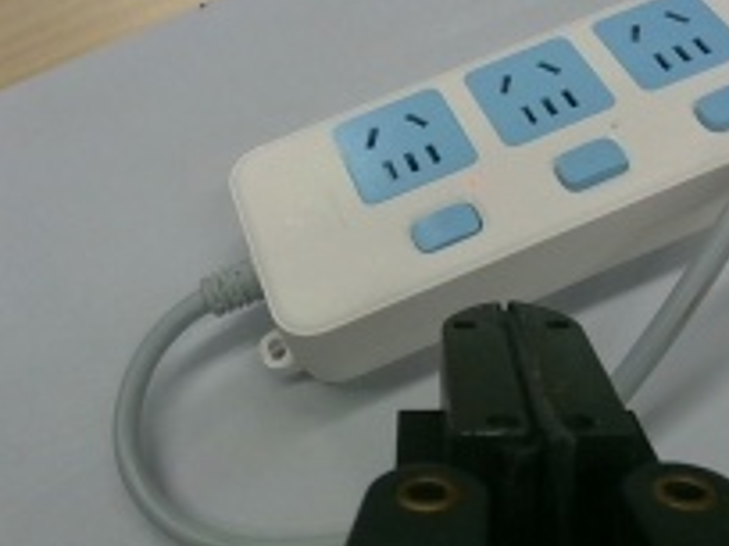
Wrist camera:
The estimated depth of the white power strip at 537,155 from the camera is twenty-one centimetres.
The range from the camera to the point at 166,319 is twenty-two centimetres.
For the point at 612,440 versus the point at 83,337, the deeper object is the point at 83,337.
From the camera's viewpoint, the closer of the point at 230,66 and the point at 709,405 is the point at 709,405.
